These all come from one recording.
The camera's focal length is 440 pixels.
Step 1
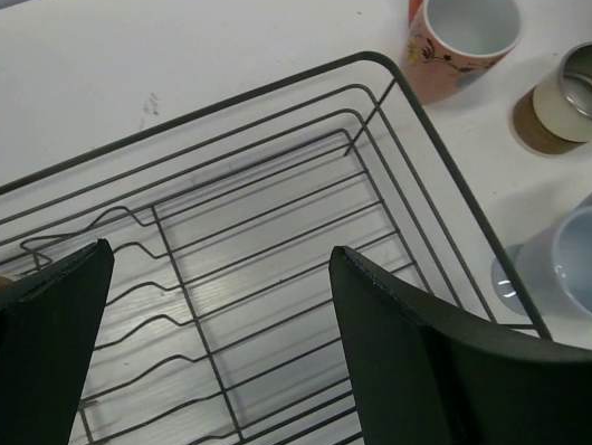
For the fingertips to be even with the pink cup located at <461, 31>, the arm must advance 29.3cm.
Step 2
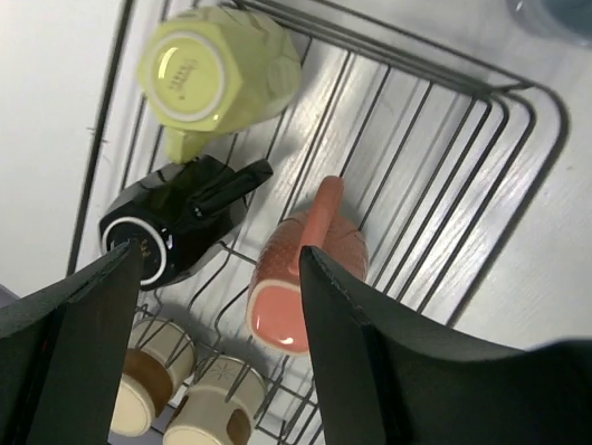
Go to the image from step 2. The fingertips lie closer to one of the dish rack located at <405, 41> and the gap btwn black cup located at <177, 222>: the gap btwn black cup.
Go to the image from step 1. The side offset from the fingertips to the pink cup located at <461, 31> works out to 20.8cm to the right.
